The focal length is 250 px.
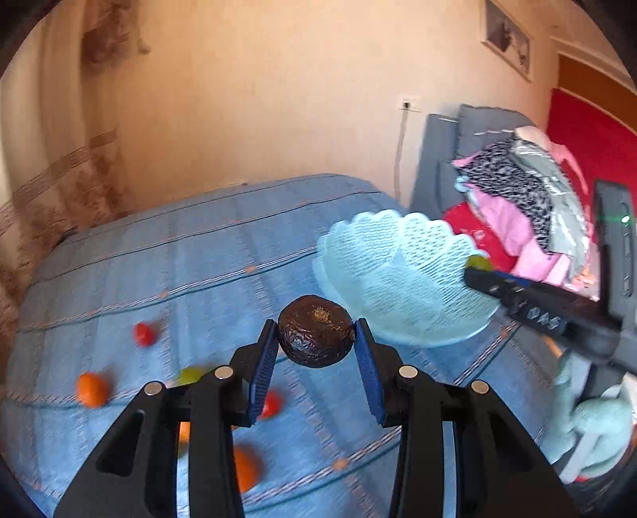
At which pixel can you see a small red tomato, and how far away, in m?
(144, 334), 0.212 m

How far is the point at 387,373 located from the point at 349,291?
214 mm

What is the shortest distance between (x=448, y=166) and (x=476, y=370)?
1431 mm

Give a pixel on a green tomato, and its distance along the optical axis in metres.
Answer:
(190,375), 0.182 metres

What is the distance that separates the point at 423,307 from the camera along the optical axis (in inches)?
10.79

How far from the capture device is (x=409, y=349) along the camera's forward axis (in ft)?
0.783

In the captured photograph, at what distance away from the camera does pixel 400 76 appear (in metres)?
1.027

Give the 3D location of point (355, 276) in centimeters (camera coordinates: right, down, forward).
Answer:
(5.1, 1.7, 31.2)

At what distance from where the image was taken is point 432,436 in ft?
0.150

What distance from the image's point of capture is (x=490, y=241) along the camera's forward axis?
43.94 inches

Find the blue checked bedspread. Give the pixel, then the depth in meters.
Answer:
[199,255], 0.342 meters

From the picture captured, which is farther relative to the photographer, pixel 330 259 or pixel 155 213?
pixel 155 213

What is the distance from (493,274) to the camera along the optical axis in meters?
0.153

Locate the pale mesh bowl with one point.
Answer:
(398, 279)

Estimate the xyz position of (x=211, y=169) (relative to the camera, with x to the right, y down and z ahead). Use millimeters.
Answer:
(-495, -446, 1025)

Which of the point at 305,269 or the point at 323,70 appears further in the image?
the point at 323,70

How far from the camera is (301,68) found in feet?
2.852

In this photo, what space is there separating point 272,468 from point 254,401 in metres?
0.151

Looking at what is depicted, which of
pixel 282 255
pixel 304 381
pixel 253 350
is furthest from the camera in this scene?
pixel 282 255

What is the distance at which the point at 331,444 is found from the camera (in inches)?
6.65

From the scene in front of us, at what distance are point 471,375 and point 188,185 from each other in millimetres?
1232
